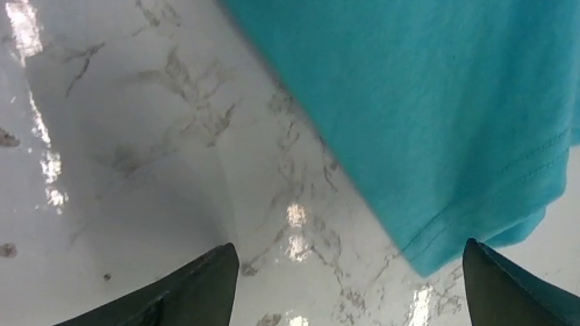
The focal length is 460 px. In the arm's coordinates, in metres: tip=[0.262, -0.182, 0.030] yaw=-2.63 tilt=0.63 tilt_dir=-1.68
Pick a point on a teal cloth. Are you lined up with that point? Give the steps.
Teal cloth: pixel (451, 51)
Where the gripper would land if lowered straight down: (327, 231)
Error right in the image: about 0.042 m
Error up in the image: about 0.061 m
Image right, in the arm's axes = (cos(yaw), sin(yaw)) = (cos(-2.63), sin(-2.63)) = (-0.872, -0.490)
Image up, in the arm's axes = (-sin(yaw), cos(yaw)) = (0.490, -0.872)
Move = error right * image right + error up * image up = 0.042 * (-0.872, -0.490) + 0.061 * (0.490, -0.872) = (-0.007, -0.074) m
Goal = tip + move = (0.262, -0.182) + (-0.007, -0.074) = (0.255, -0.256) m
Distance to move = sqrt((-0.007)^2 + (-0.074)^2) = 0.074 m
Lined up (within 0.02 m)? 0.074 >= 0.02, so no
